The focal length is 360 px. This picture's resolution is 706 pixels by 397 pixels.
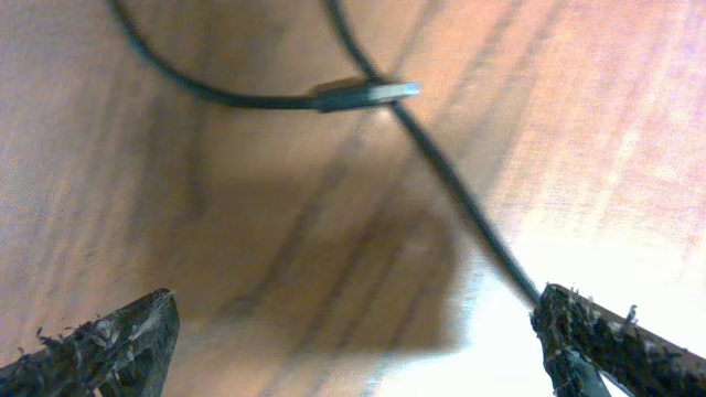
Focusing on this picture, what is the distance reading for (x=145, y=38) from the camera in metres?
0.15

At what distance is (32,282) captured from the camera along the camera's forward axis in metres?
0.14

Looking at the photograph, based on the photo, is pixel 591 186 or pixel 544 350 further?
pixel 591 186

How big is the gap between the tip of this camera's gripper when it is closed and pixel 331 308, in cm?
3.8

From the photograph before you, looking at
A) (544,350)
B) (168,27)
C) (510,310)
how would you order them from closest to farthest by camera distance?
(544,350) < (510,310) < (168,27)

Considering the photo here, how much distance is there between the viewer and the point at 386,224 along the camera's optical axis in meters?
0.13

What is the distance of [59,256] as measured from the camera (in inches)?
5.64

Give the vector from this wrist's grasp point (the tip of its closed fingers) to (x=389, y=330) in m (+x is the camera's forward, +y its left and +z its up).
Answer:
(0.035, -0.015, -0.014)

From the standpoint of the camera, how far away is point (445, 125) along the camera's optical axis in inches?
5.32

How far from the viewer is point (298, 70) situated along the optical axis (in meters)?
0.14

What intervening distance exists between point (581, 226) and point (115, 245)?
0.18 m

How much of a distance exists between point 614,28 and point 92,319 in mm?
230

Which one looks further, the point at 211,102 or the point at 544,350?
the point at 211,102

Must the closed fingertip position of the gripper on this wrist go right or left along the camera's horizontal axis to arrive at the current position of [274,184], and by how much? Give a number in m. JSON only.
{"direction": "left", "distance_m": 0.029}

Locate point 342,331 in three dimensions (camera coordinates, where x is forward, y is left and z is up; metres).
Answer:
(0.131, 0.003, -0.049)

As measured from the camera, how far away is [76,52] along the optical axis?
15.1 cm

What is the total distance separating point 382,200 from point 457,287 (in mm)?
42

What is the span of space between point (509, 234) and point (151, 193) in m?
0.14

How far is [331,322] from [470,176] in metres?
0.07

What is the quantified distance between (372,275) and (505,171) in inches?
2.45

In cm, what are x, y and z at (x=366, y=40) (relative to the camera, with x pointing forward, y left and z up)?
(14.1, -0.7, 6.2)

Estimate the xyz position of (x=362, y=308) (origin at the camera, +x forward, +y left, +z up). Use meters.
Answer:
(0.131, -0.005, -0.041)

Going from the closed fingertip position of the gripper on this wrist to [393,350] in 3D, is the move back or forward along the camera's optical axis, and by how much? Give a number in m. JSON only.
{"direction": "forward", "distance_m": 0.034}

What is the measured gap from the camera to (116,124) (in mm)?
147

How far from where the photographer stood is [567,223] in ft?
0.42

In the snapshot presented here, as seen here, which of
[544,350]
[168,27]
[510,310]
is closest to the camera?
[544,350]
